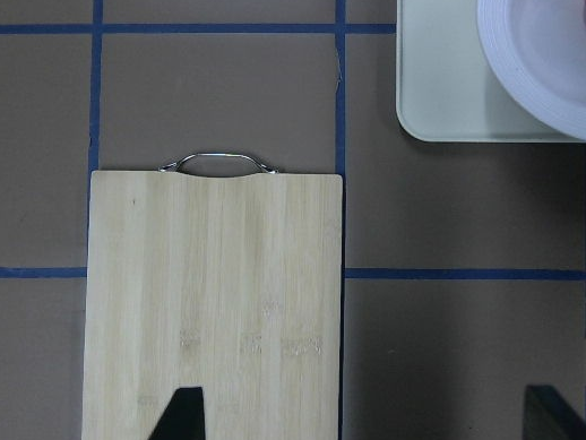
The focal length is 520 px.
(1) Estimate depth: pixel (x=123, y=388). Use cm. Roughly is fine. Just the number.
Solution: 50
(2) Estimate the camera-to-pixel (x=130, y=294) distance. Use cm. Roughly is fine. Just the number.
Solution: 50
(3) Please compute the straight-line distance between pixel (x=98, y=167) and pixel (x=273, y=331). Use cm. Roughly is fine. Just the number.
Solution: 23
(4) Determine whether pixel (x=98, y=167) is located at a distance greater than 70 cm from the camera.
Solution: nope
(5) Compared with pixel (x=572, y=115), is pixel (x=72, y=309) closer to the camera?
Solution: nope
